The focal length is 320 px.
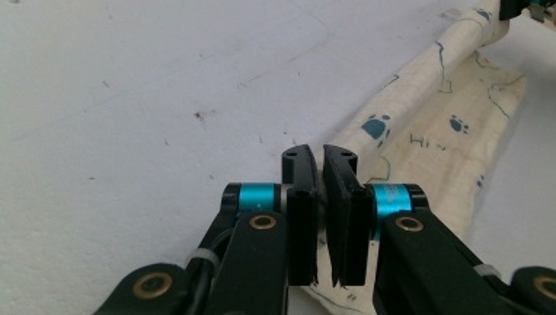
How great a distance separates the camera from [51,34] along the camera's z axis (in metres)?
0.20

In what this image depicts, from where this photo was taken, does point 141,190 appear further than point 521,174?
No

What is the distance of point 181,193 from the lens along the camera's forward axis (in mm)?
155

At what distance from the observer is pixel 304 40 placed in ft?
0.88

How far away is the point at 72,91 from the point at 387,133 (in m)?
0.18

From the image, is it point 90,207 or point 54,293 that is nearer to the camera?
point 54,293

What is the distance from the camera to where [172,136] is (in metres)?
0.17

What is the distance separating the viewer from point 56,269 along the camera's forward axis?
0.406 feet

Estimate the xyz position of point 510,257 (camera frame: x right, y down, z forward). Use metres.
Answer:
(0.132, 0.057, 0.175)

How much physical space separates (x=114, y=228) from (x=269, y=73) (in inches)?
5.66

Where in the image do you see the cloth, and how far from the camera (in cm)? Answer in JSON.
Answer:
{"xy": [443, 129], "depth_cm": 22.4}

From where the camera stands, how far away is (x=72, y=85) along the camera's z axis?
7.15 inches

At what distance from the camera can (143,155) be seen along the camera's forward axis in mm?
164

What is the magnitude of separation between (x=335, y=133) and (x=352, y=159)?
4.21 inches

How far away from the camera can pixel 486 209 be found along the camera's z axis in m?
0.19

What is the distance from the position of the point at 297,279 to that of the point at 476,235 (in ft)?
0.49

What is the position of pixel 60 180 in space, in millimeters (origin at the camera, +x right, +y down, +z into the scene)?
(-100, 10, 146)

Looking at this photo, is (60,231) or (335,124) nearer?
(60,231)
